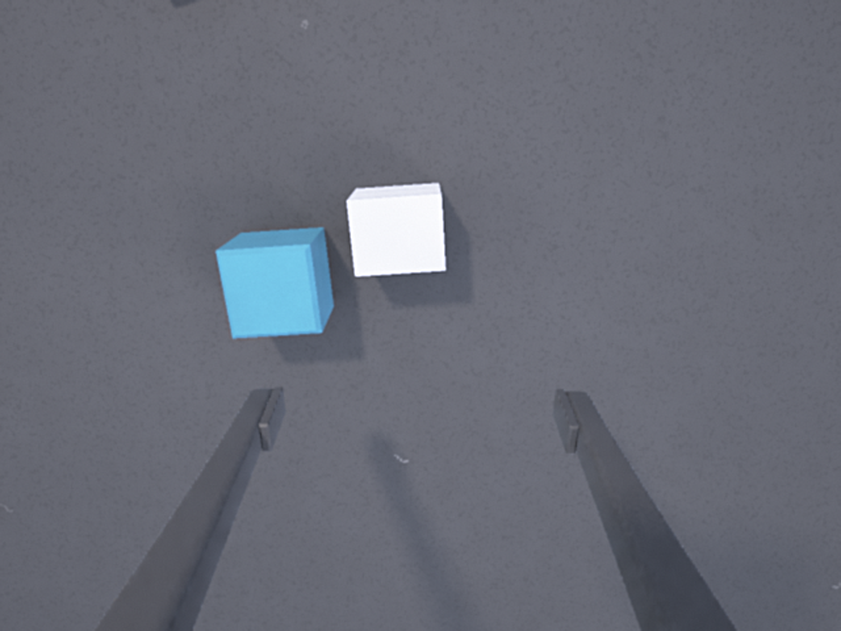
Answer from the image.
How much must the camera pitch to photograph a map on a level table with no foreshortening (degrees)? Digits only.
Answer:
20
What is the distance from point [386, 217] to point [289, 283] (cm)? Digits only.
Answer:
3.3
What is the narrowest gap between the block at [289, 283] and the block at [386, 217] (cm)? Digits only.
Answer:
1.1
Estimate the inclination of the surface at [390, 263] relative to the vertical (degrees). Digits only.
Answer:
90
